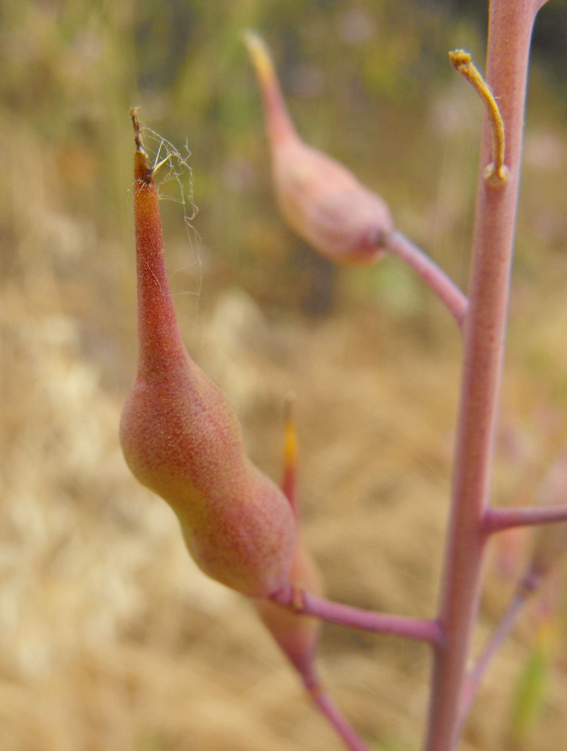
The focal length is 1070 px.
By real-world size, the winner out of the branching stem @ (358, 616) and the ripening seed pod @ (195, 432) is the ripening seed pod.
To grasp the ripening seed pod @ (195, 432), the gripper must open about one centimetre.
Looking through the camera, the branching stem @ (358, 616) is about ten centimetres away.
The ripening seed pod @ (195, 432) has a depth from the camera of eight centimetres.
